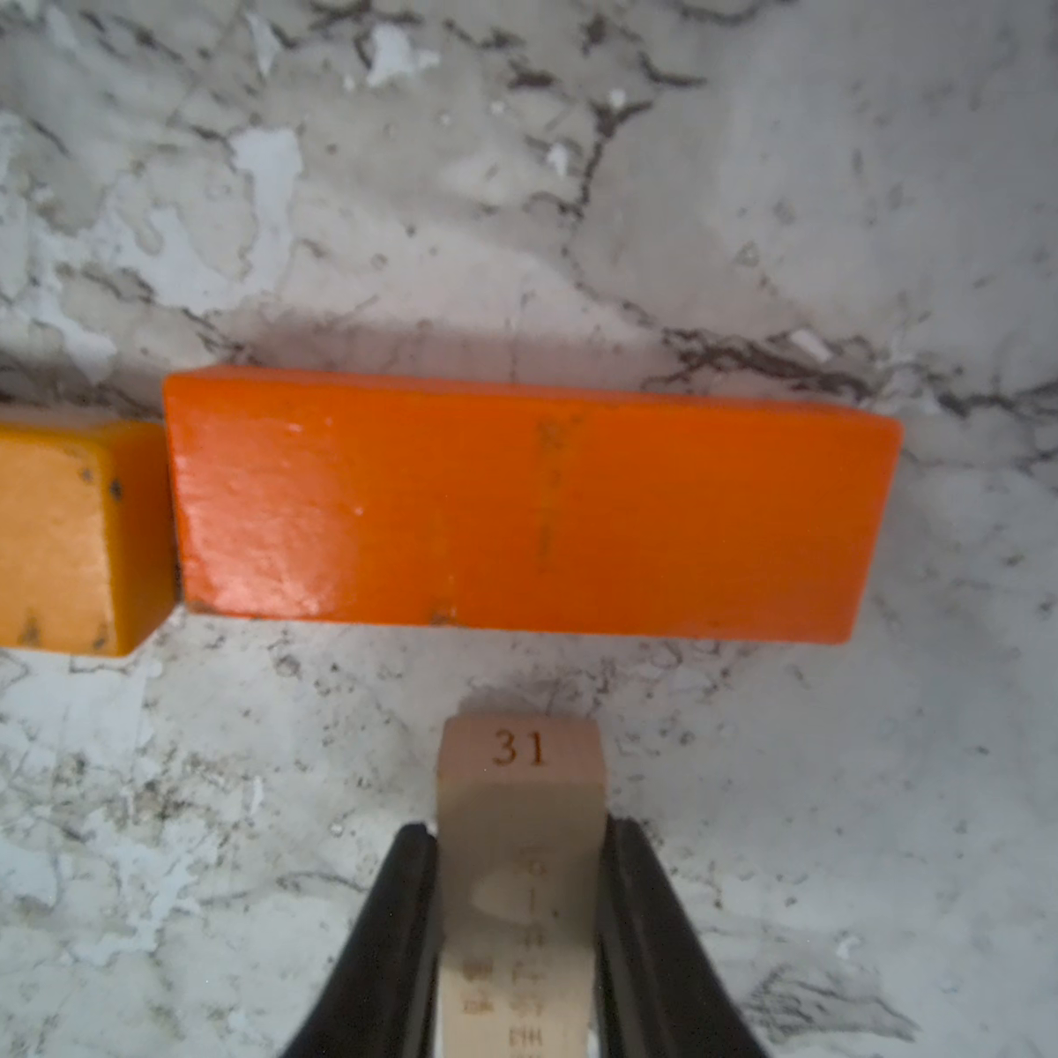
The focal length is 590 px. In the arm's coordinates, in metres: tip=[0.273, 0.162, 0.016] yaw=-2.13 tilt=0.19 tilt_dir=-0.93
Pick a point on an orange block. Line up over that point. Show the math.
Orange block: pixel (378, 501)
Going straight down, the gripper lands at: (506, 863)
Gap right in the picture ≈ -0.016 m
Gap up in the picture ≈ 0.058 m
Picture right, in the arm's axes = (cos(yaw), sin(yaw)) = (cos(-2.13), sin(-2.13)) = (-0.531, -0.848)
Picture up, in the arm's axes = (-sin(yaw), cos(yaw)) = (0.848, -0.531)
Move = gap right × picture right + gap up × picture up = -0.016 × (-0.531, -0.848) + 0.058 × (0.848, -0.531) = (0.058, -0.017) m
Target = tip + move = (0.273, 0.162) + (0.058, -0.017) = (0.331, 0.145) m
Length of the move = √(0.058² + (-0.017)²) = 0.060 m
Already lined up (within 0.02 m)? 0.060 ≥ 0.02, so no
